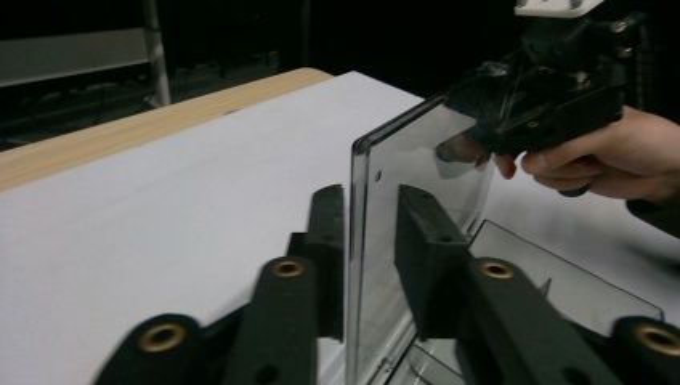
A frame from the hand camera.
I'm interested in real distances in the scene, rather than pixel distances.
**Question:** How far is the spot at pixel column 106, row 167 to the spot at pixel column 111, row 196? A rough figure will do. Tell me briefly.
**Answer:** roughly 45 mm

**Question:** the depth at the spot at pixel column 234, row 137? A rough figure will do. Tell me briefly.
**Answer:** Maybe 394 mm.

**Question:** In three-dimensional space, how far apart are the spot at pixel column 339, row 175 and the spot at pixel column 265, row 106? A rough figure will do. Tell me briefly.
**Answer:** ~169 mm

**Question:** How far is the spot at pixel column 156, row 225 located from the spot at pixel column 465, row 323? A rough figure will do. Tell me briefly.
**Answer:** The distance is about 265 mm.

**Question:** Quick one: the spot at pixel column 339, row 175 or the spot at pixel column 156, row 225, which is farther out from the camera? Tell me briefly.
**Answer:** Probably the spot at pixel column 339, row 175.

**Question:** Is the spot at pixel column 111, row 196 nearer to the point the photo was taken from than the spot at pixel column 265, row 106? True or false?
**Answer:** True

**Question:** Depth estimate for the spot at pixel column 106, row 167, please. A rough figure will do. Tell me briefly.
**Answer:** 320 mm from the camera.

